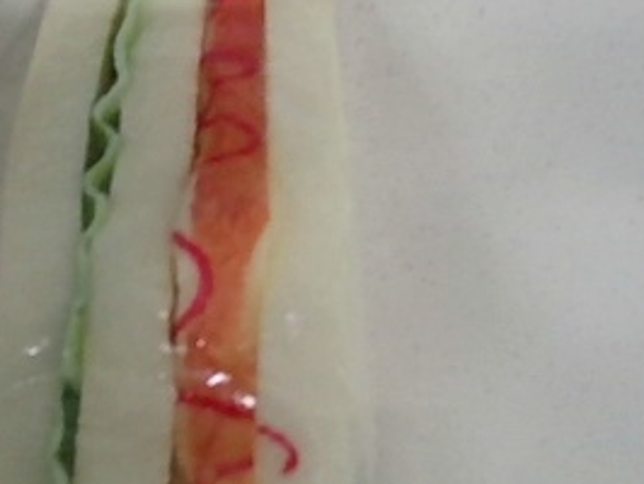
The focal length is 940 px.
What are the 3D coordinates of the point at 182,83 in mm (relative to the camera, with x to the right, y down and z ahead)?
(-22, -25, 148)

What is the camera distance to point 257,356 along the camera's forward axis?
12.6cm

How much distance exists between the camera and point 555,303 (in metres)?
0.193

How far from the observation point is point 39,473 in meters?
0.116

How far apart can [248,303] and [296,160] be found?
0.025 m

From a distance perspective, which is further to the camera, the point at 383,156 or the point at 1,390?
the point at 383,156

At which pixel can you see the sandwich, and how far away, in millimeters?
[192,354], 125 millimeters

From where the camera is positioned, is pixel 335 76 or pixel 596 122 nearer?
pixel 335 76

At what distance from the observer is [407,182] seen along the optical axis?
0.597ft

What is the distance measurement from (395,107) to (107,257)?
6.9cm

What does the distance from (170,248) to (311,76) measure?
3.8 cm

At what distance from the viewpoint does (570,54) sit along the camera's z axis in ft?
0.583

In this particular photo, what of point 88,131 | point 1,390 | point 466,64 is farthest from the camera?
point 466,64

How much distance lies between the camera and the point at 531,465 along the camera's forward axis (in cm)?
20.3

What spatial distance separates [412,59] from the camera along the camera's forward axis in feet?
0.574

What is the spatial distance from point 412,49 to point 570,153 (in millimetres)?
37

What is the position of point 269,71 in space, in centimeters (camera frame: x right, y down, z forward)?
(-0.8, -2.7, 14.8)

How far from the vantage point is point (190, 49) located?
15.1 cm
